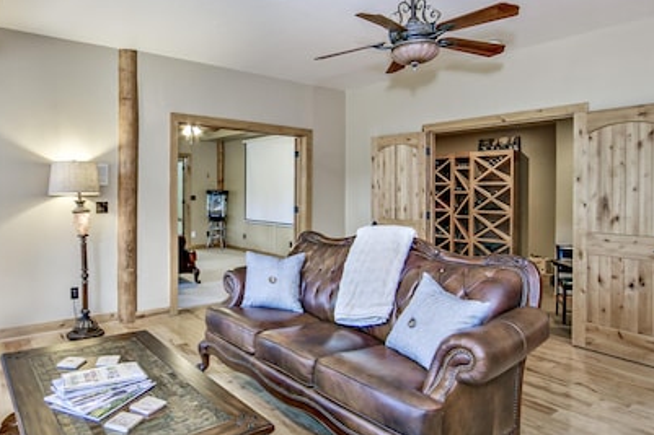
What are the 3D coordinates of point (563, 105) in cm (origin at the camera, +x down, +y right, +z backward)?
(-102, 211, -482)

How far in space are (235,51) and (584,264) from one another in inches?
151

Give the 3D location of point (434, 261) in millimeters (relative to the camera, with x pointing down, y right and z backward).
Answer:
(273, 629, -3023)

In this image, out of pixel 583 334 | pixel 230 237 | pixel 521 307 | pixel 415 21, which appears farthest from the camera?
pixel 230 237

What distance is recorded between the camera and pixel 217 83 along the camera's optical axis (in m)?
5.40

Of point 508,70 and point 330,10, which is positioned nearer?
point 330,10

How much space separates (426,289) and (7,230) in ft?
11.7

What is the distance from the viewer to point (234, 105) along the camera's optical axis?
5557 mm

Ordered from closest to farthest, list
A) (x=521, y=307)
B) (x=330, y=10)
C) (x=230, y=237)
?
(x=521, y=307), (x=330, y=10), (x=230, y=237)

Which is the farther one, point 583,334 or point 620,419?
point 583,334

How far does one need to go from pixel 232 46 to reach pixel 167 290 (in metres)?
2.63

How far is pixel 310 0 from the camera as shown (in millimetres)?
3678

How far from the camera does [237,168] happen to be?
1105 cm

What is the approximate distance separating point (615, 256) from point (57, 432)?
4496 mm

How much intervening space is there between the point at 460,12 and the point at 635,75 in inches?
61.9

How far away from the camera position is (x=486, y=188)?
733cm

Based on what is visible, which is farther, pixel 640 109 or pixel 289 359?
pixel 640 109

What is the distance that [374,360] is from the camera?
2.41 meters

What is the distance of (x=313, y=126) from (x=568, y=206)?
3.63 m

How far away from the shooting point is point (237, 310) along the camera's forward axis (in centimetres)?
333

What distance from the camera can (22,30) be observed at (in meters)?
3.91

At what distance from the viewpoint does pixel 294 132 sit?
6.20 m

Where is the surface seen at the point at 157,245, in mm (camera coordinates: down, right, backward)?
(299, -1838, -4902)
